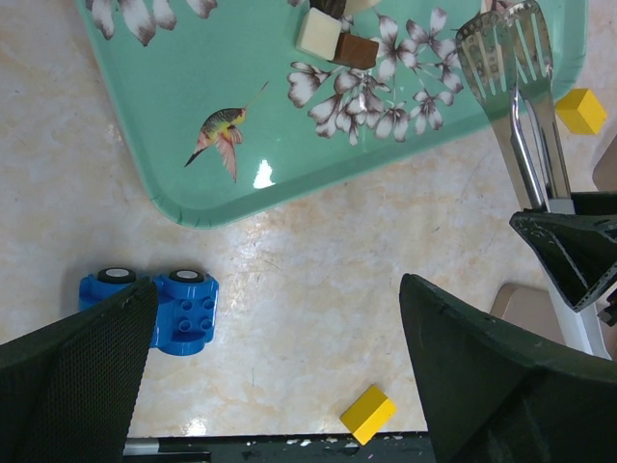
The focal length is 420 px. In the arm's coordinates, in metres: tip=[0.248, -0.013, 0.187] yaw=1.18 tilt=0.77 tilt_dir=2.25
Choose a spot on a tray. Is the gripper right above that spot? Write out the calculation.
Tray: pixel (335, 120)
Going straight down, the gripper lands at: (183, 214)
Error right in the picture ≈ 0.126 m
Error up in the picture ≈ 0.067 m
Picture right, in the arm's axes = (cos(yaw), sin(yaw)) = (cos(1.18), sin(1.18)) = (0.381, 0.925)
Picture up, in the arm's axes = (-sin(yaw), cos(yaw)) = (-0.925, 0.381)
Move = error right × picture right + error up × picture up = 0.126 × (0.381, 0.925) + 0.067 × (-0.925, 0.381) = (-0.014, 0.142) m
Goal = tip + move = (0.248, -0.013) + (-0.014, 0.142) = (0.234, 0.129) m
Length of the move = √((-0.014)² + 0.142²) = 0.143 m
Lined up (within 0.02 m)? 0.143 ≥ 0.02, so no
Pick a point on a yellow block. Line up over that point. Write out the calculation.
Yellow block: pixel (372, 410)
Going straight down, the gripper lands at: (183, 214)
Error right in the picture ≈ 0.179 m
Error up in the picture ≈ -0.212 m
Picture right, in the arm's axes = (cos(yaw), sin(yaw)) = (cos(1.18), sin(1.18)) = (0.381, 0.925)
Picture up, in the arm's axes = (-sin(yaw), cos(yaw)) = (-0.925, 0.381)
Move = error right × picture right + error up × picture up = 0.179 × (0.381, 0.925) + (-0.212) × (-0.925, 0.381) = (0.264, 0.085) m
Goal = tip + move = (0.248, -0.013) + (0.264, 0.085) = (0.512, 0.072) m
Length of the move = √(0.264² + 0.085²) = 0.277 m
Lined up before the move (within 0.02 m)? 0.277 ≥ 0.02, so no
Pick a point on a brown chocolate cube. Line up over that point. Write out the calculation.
Brown chocolate cube: pixel (355, 55)
Going straight down, the gripper lands at: (183, 214)
Error right in the picture ≈ 0.130 m
Error up in the picture ≈ 0.113 m
Picture right, in the arm's axes = (cos(yaw), sin(yaw)) = (cos(1.18), sin(1.18)) = (0.381, 0.925)
Picture up, in the arm's axes = (-sin(yaw), cos(yaw)) = (-0.925, 0.381)
Move = error right × picture right + error up × picture up = 0.130 × (0.381, 0.925) + 0.113 × (-0.925, 0.381) = (-0.055, 0.163) m
Goal = tip + move = (0.248, -0.013) + (-0.055, 0.163) = (0.193, 0.150) m
Length of the move = √((-0.055)² + 0.163²) = 0.172 m
Lined up before the move (within 0.02 m)? 0.172 ≥ 0.02, so no
